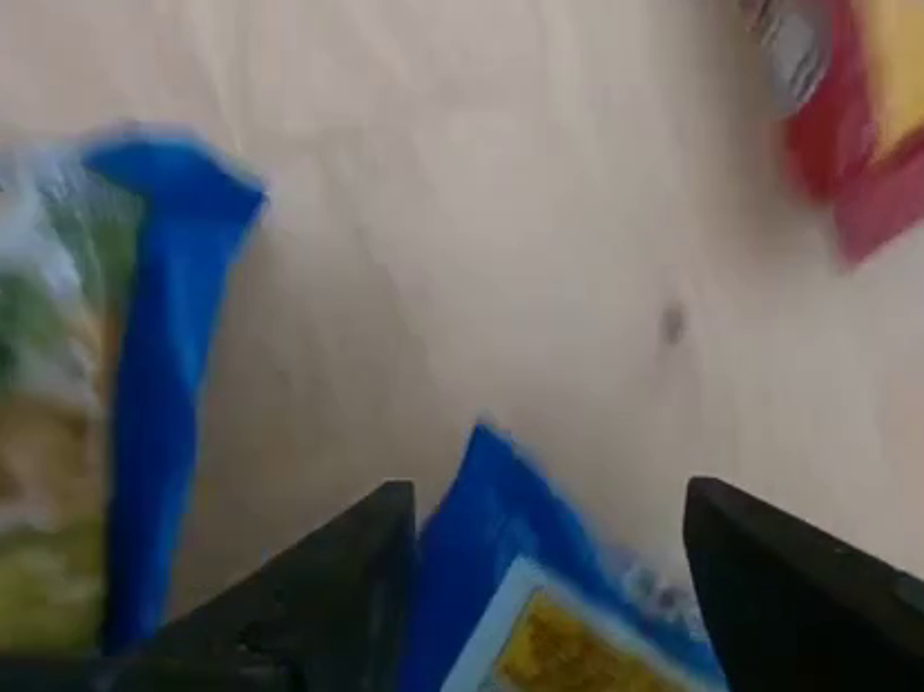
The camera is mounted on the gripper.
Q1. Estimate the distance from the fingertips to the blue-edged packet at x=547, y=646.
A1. 2.2 cm away.

